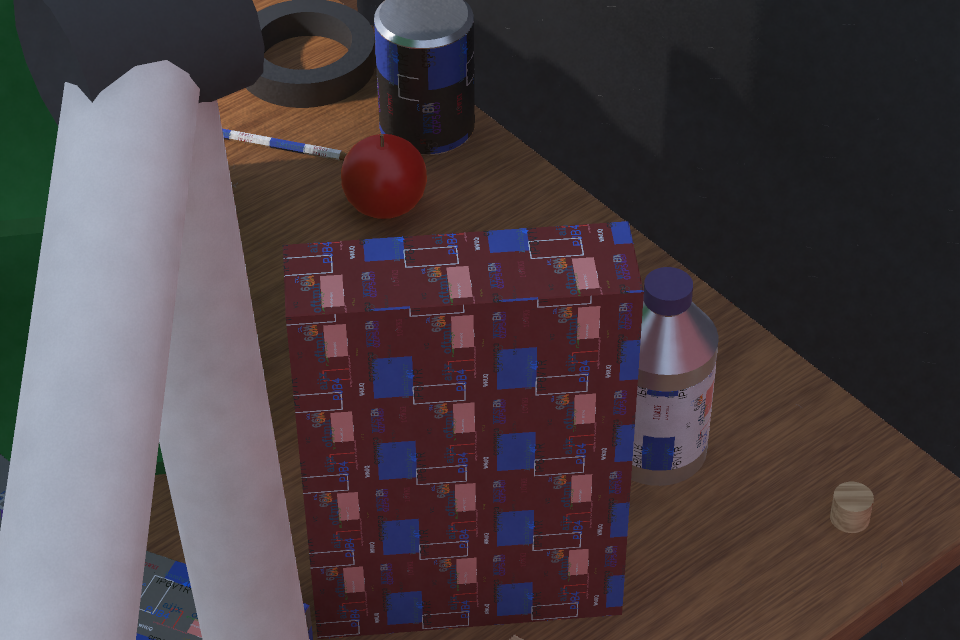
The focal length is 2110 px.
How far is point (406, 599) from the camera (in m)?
1.268
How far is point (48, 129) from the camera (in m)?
1.273
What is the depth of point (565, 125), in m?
1.861
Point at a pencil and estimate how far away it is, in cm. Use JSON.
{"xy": [283, 145], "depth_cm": 161.4}
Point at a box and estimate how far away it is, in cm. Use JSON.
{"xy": [465, 424], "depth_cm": 116.4}
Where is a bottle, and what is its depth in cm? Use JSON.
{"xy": [673, 381], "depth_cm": 130.6}
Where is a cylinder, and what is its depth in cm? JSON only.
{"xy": [851, 507], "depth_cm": 133.3}
